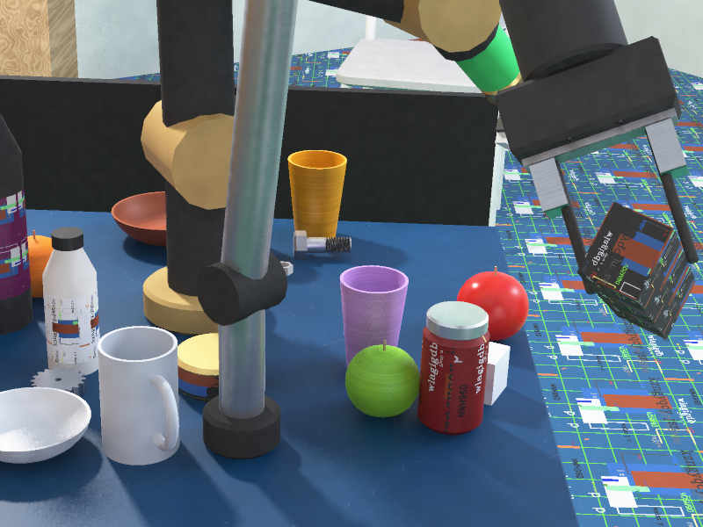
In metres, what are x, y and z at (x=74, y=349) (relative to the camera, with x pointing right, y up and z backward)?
(-0.270, -0.083, -1.210)

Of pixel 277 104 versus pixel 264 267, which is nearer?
pixel 277 104

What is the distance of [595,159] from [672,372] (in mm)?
1449

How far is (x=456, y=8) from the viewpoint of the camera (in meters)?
1.22

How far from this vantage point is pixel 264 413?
1.10 metres

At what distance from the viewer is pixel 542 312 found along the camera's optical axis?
9.548 feet

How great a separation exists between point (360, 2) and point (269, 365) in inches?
14.73

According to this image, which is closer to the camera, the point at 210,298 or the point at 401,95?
the point at 210,298

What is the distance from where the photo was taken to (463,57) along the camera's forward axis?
1.30 metres

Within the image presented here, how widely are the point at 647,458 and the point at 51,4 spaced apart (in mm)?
1698

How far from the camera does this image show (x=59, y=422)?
112.9 centimetres

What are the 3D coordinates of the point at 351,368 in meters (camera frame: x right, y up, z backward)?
(0.000, -0.097, -1.155)

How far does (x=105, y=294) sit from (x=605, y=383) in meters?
1.46

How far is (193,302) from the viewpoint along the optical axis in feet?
4.29

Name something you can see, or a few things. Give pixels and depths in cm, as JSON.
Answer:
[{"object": "bottle", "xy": [70, 304], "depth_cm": 119.1}, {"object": "mug", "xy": [139, 394], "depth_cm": 105.4}]

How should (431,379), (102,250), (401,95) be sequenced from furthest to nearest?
(401,95), (102,250), (431,379)

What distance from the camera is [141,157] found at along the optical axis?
1.79 metres

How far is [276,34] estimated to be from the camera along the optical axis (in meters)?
0.94
